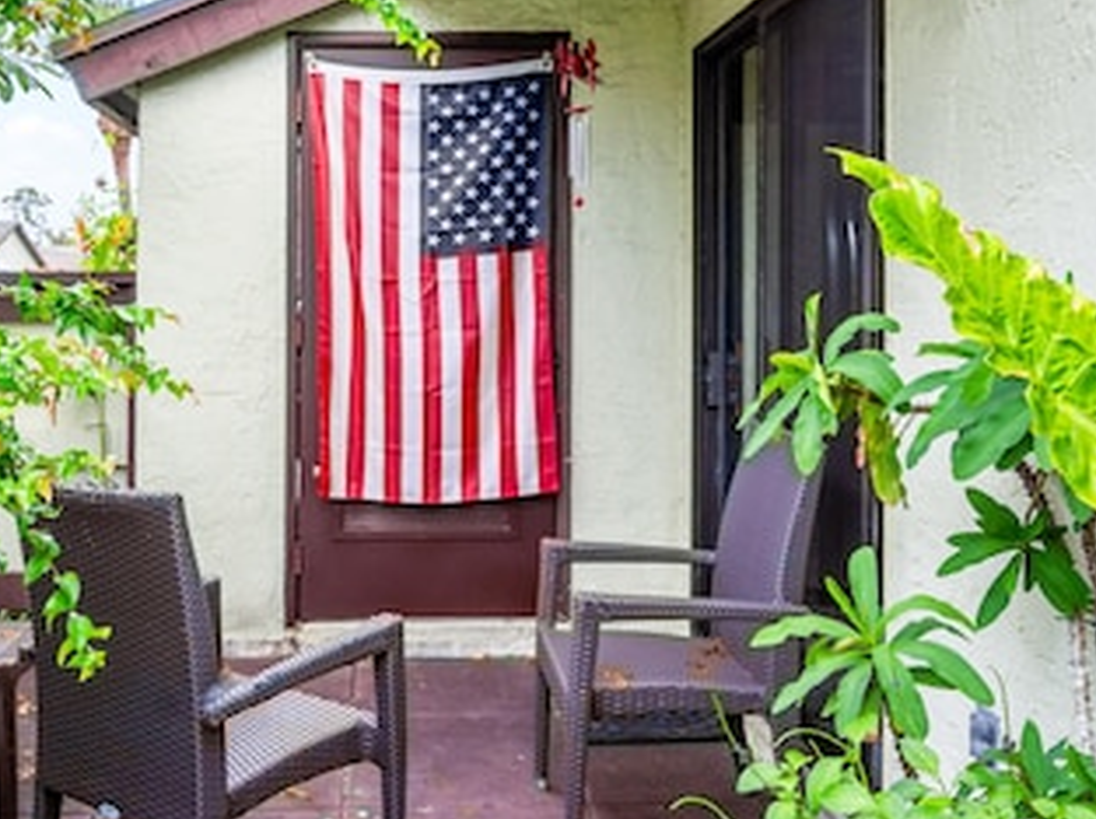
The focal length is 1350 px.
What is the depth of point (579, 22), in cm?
455.1
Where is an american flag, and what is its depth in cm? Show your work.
Position in the image: (432, 281)
Opposite edges: (425, 71), (439, 502)
Apparent span = sqrt((439 - 425)**2 + (502 - 71)**2) = 431 px
Real span ~ 145.1 cm
Depth = focal length * real span / apparent span = 1350 * 145.1 / 431 = 454.5 cm
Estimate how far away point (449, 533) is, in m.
4.607
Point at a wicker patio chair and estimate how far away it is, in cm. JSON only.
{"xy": [190, 722], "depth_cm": 232.4}
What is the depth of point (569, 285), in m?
4.586
